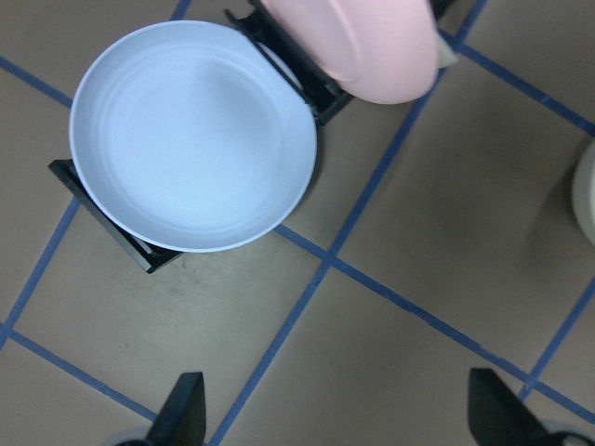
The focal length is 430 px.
[request] how far away is the spot at pixel (262, 201) from the camera in this shot
I need it in cm.
[reply] 39.0 centimetres.
[request] how far away is the spot at pixel (294, 308) from the camera in this shot
I need it in cm.
[reply] 44.1 centimetres.
[request] how far away is the spot at pixel (394, 34) from the camera in this shot
I need it in cm.
[reply] 25.1 centimetres.
